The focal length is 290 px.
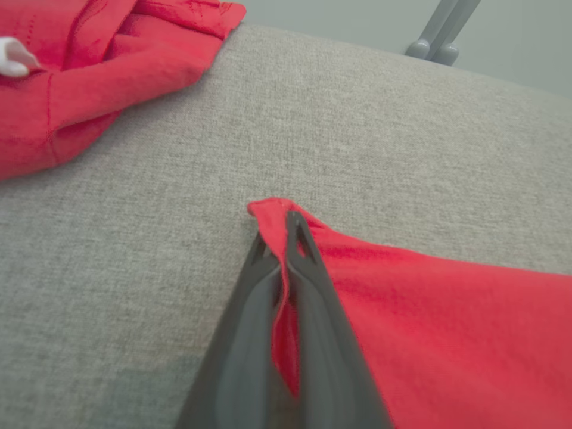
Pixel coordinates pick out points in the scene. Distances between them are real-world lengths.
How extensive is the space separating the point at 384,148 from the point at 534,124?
12.0 centimetres

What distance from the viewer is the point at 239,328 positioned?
6.4 cm

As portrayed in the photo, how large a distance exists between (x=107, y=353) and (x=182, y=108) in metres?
0.102

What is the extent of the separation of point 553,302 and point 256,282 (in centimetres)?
11.5

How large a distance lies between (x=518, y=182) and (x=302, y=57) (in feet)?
0.452

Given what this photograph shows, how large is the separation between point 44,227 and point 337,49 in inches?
7.25

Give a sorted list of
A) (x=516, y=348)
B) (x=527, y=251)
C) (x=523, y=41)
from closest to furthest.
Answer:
(x=516, y=348) → (x=527, y=251) → (x=523, y=41)

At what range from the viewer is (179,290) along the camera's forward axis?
92 millimetres

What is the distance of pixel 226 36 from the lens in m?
0.169

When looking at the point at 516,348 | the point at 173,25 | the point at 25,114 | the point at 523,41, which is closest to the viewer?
the point at 25,114

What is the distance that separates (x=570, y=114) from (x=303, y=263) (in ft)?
0.809

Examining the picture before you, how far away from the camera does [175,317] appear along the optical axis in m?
0.088

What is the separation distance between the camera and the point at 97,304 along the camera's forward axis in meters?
0.085

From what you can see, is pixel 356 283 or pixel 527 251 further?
pixel 527 251

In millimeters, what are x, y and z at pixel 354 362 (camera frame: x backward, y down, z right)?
(-60, 30, 14)

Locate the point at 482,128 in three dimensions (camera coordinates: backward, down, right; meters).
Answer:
(-0.170, -0.051, 0.116)

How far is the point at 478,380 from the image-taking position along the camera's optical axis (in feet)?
0.305

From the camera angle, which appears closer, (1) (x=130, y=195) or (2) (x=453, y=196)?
(1) (x=130, y=195)

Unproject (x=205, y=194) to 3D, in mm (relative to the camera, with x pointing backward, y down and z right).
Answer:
(-110, -8, -31)

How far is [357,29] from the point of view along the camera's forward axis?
17.39 inches

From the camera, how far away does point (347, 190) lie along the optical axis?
0.125m

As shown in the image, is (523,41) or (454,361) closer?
(454,361)

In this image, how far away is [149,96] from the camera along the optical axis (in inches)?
4.48
